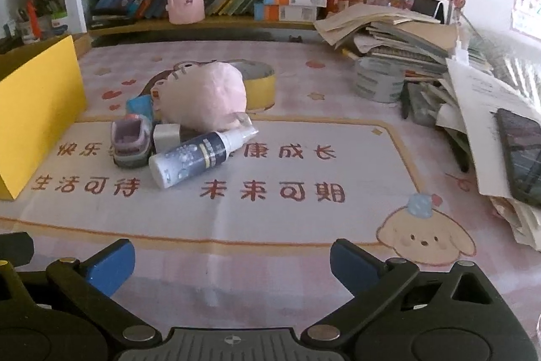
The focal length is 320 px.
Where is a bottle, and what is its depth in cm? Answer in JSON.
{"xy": [200, 152], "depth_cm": 29.6}
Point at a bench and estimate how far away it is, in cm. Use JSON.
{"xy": [284, 224], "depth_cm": 26.0}
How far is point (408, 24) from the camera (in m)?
0.455
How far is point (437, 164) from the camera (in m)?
0.311
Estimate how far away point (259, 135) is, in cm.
36.4
